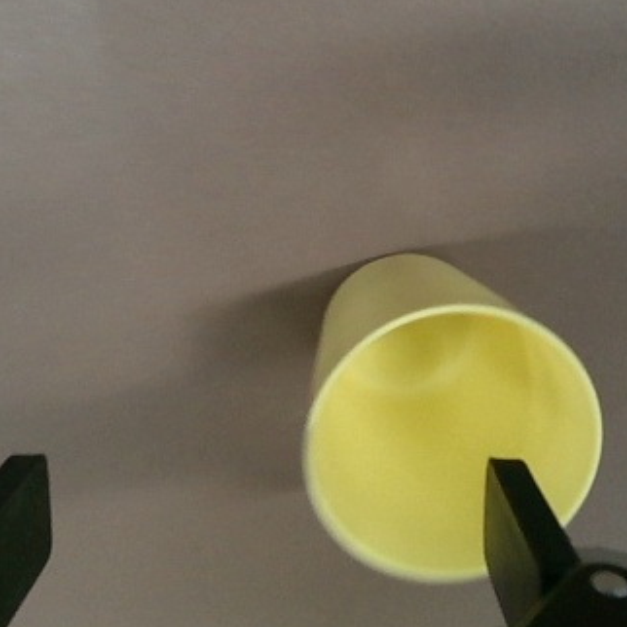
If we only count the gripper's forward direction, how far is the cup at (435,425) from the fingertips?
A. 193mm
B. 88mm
B.
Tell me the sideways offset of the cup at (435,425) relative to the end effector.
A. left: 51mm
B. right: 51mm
B.
